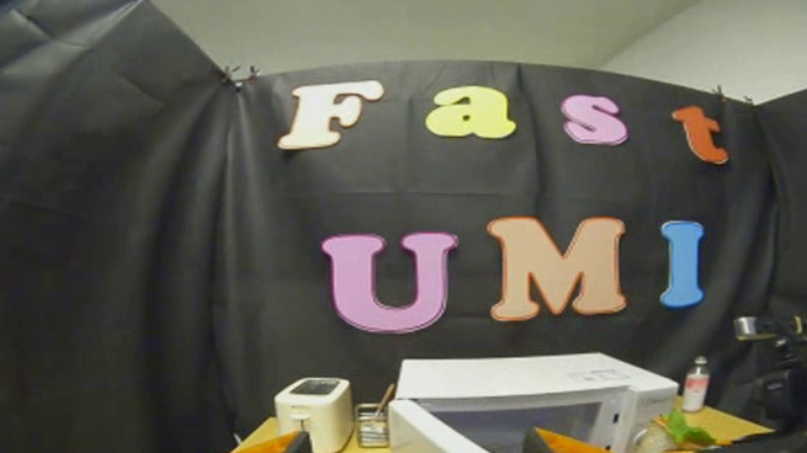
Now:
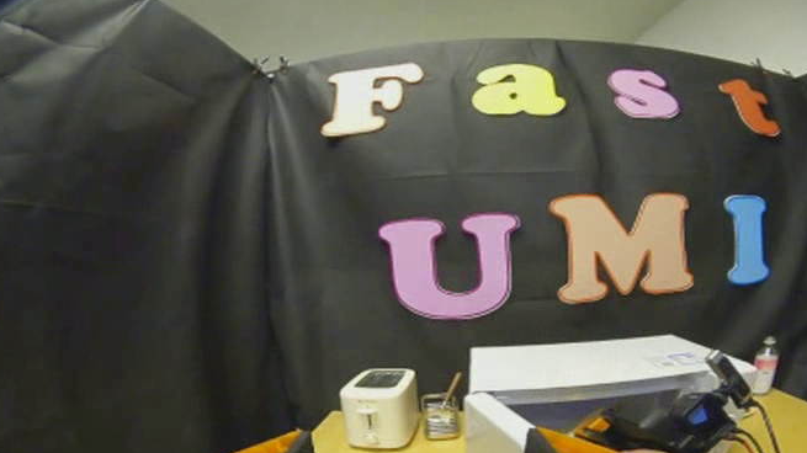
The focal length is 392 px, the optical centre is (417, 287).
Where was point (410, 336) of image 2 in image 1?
[345, 347]
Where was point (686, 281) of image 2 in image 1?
[618, 302]
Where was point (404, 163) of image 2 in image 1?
[352, 179]
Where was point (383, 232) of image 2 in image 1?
[326, 245]
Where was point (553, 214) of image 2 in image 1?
[491, 235]
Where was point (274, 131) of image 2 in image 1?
[233, 140]
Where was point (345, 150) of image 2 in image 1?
[298, 164]
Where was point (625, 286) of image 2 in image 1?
[557, 306]
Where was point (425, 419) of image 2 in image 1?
[359, 427]
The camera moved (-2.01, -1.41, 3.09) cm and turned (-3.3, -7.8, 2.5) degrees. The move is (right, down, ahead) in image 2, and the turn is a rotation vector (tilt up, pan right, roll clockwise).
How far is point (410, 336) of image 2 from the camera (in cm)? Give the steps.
In image 1: (345, 347)
Lens distortion: too large to triangulate
Depth ≈ 93.8 cm
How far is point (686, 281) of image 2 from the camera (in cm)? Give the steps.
In image 1: (618, 302)
Lens distortion: too large to triangulate
Depth ≈ 79.1 cm
